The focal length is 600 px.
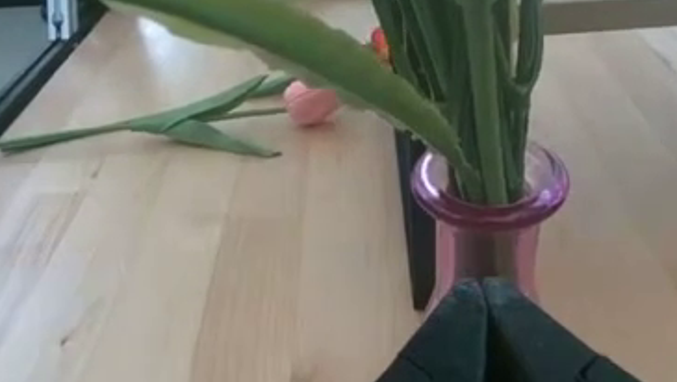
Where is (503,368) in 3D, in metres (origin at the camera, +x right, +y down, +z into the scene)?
(0.022, 0.024, 0.078)

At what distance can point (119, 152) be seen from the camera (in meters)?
0.435

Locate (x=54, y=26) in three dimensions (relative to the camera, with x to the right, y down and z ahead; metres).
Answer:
(-0.271, -0.159, 0.627)

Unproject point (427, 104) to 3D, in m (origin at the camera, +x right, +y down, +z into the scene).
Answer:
(0.014, -0.013, 0.092)

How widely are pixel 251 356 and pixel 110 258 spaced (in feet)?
0.373

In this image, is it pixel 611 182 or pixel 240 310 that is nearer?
pixel 240 310

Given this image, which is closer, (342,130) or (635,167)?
(635,167)

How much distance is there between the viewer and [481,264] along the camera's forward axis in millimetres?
124

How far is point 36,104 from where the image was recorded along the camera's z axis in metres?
0.512

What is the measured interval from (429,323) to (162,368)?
0.221 meters

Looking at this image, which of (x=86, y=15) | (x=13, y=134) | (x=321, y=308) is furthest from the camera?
(x=86, y=15)

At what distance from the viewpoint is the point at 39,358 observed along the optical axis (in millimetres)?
290

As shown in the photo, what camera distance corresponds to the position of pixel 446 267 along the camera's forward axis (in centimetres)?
13.3

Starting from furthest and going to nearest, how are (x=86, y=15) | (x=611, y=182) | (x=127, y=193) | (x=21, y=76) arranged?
(x=86, y=15) > (x=21, y=76) > (x=127, y=193) > (x=611, y=182)

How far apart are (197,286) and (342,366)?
94mm

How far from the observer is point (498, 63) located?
0.102m

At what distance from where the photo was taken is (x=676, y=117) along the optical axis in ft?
1.299

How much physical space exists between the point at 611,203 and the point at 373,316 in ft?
0.518

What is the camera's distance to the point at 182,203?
37.7 cm

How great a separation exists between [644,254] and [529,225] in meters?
0.215

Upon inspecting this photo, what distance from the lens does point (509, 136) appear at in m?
0.112

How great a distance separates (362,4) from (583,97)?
27.9cm

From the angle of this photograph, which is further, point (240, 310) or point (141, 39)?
point (141, 39)
